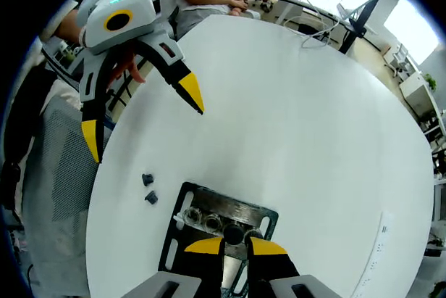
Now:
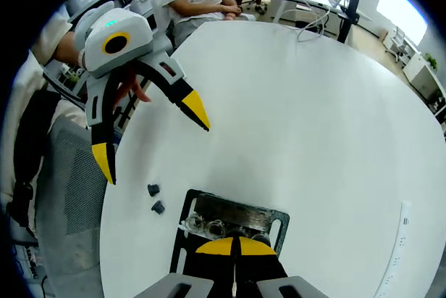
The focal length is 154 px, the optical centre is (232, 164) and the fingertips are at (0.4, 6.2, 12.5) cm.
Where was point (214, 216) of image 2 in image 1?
[211, 210]
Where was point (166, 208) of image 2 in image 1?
[159, 198]
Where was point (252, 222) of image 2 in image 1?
[245, 217]
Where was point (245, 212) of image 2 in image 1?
[238, 208]
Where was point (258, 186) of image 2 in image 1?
[251, 183]
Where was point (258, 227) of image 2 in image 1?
[251, 222]
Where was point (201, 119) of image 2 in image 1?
[196, 103]
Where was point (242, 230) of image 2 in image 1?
[237, 225]
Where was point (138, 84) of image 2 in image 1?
[135, 65]
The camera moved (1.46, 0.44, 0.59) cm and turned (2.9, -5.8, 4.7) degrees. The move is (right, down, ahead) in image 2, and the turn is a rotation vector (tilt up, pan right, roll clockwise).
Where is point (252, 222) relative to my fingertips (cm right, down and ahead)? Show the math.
Match in image 1: (245, 217)
Lens distortion: small
Corrected for the turn = (245, 217) rotated by (-2.9, 5.8, -4.7) degrees = (266, 225)
Parallax in x = 266 − 252 = 14 px
Pixels from centre = 266 − 232 = 34 px
Depth = (focal length × move right − pixels from centre × move ahead) ÷ parallax = (154 × 1.46 − 34 × 0.59) ÷ 14 = (224.84 − 20.06) ÷ 14 = 204.78 ÷ 14 = 14.6 cm
Right of the camera ≈ 2.0 cm
Down from the camera ≈ 5.8 cm
From the fingertips = (right, down, depth) − fingertips = (2.0, 5.8, 14.6) − (0.4, 6.2, 12.5) = (1.6, -0.4, 2.1) cm
Between the fingers? no
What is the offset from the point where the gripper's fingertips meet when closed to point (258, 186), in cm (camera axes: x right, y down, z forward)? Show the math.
Match in image 1: (251, 183)
Lens distortion: small
Corrected for the turn = (251, 183) rotated by (-2.9, 5.8, -4.7) degrees = (269, 189)
Parallax in x = 269 − 258 = 11 px
Pixels from centre = 269 − 232 = 37 px
Depth = (focal length × move right − pixels from centre × move ahead) ÷ parallax = (154 × 1.46 − 37 × 0.59) ÷ 11 = (224.84 − 21.83) ÷ 11 = 203.01 ÷ 11 = 18.5 cm
Right of the camera = (x − centre x) × depth ÷ focal length = (258 − 232) × 18.5 ÷ 154 = 3.1 cm
Down from the camera = (y − centre y) × depth ÷ focal length = (186 − 164) × 18.5 ÷ 154 = 2.6 cm
From the fingertips = (right, down, depth) − fingertips = (3.1, 2.6, 18.5) − (0.4, 6.2, 12.5) = (2.7, -3.6, 6.0) cm
Between the fingers? no
